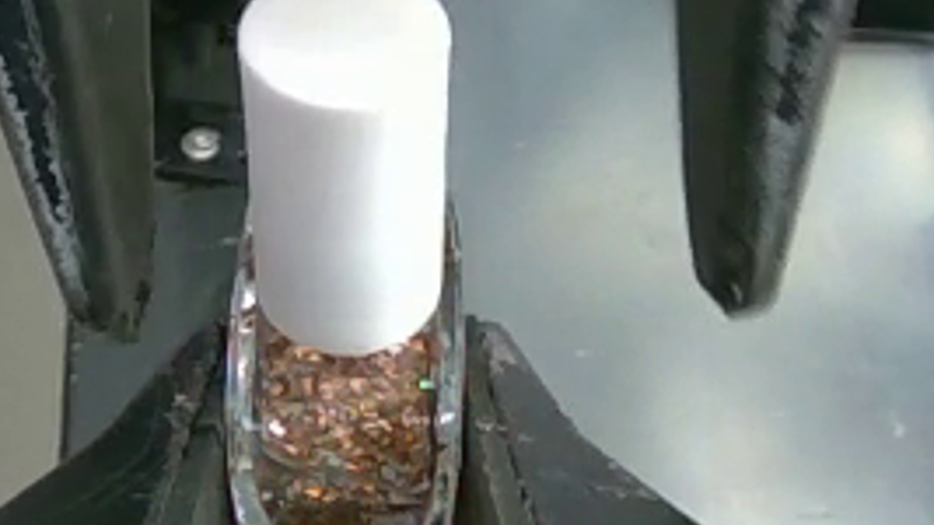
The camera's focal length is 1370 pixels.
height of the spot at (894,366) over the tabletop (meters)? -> 0.000
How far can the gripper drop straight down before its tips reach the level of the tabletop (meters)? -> 0.305
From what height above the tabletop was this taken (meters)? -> 0.427
